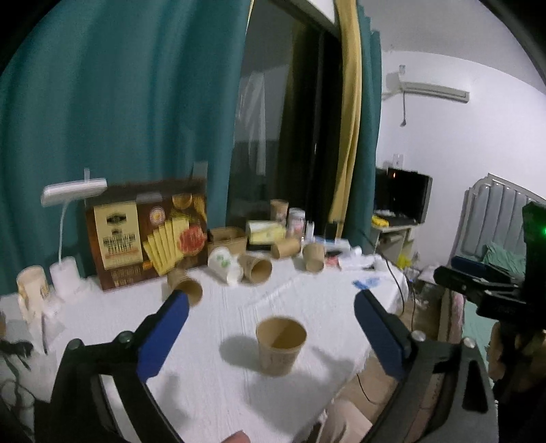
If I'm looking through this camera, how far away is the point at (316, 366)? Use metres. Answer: 0.297 metres
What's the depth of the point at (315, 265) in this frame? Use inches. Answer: 23.4 inches
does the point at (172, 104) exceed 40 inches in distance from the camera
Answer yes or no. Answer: no
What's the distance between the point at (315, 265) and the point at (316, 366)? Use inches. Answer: 13.0 inches
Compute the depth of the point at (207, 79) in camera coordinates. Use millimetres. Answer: 478 millimetres
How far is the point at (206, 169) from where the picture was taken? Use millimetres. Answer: 539 millimetres
